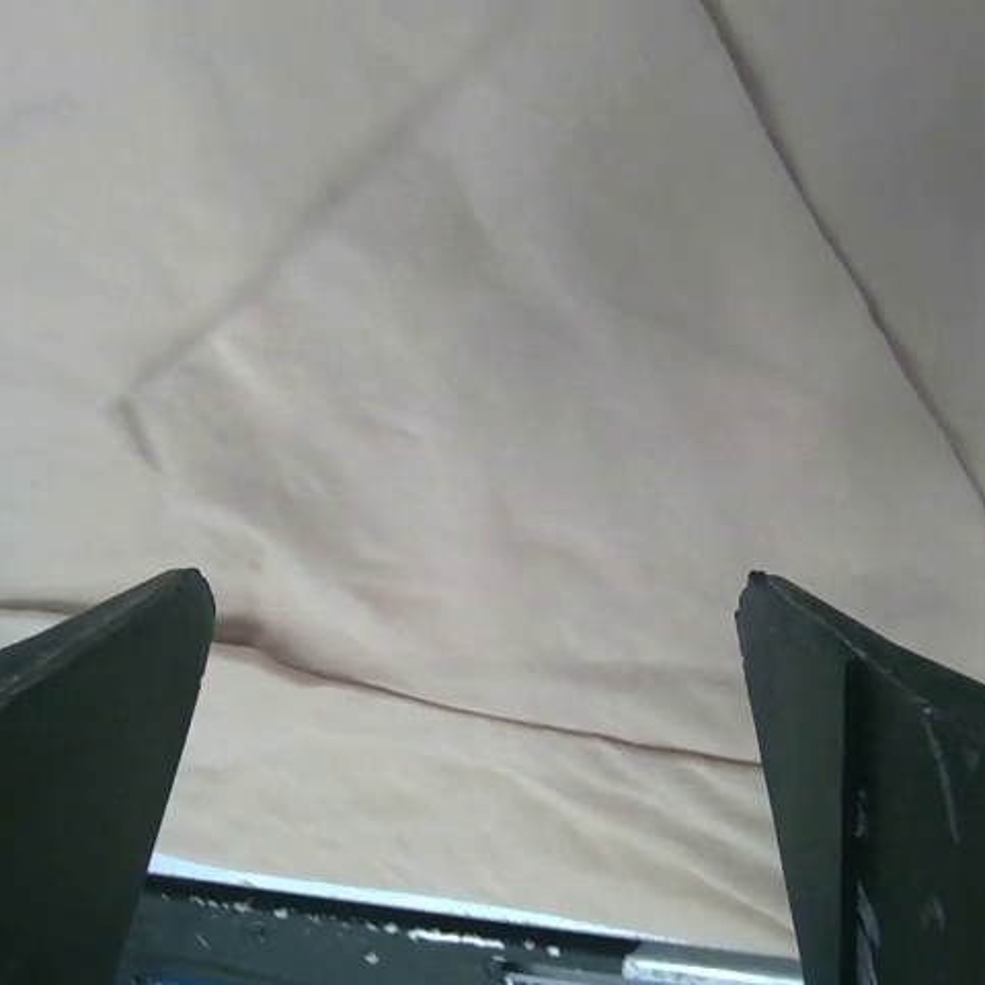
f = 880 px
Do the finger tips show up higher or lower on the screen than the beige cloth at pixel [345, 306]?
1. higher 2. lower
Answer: 2. lower
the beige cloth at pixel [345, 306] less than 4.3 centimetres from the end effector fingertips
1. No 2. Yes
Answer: 1. No
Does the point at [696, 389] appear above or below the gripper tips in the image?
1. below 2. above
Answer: 2. above
